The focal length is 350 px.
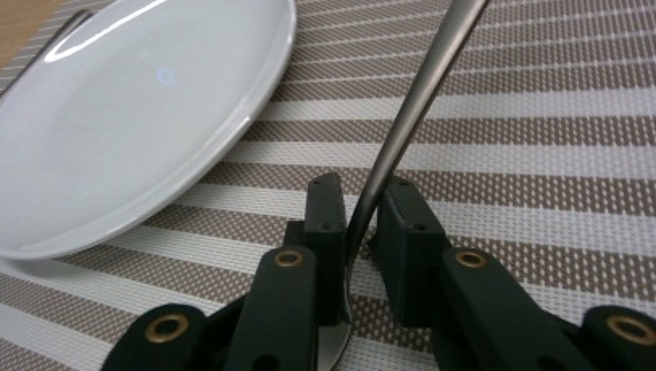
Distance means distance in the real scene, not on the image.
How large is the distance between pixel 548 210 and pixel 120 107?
214mm

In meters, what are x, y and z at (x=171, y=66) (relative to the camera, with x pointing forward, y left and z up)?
(0.202, 0.091, 0.069)

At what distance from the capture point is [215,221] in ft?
0.458

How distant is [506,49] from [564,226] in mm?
75

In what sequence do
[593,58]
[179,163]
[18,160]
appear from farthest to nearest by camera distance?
1. [18,160]
2. [179,163]
3. [593,58]

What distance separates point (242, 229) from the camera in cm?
13.3

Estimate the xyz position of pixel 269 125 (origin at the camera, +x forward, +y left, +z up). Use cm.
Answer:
(15.7, 2.6, 2.7)

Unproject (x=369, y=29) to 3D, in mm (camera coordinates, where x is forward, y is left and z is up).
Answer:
(167, -20, 75)

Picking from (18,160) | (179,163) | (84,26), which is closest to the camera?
(179,163)

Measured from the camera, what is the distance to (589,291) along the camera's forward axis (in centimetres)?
8.9

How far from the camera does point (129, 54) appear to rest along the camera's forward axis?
0.226 m

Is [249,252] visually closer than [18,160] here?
Yes

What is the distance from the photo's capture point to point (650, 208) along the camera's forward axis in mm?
93

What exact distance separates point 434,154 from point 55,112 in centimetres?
23.1

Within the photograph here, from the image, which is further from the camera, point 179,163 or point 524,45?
point 179,163

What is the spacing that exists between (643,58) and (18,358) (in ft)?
0.829

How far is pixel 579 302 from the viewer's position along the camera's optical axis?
0.289ft

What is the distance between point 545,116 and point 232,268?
0.119 metres

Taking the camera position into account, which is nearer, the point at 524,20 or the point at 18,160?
the point at 524,20

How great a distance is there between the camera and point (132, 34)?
0.235m

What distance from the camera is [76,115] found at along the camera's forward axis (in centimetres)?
20.9

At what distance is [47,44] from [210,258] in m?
0.278

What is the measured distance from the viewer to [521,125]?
0.384 feet
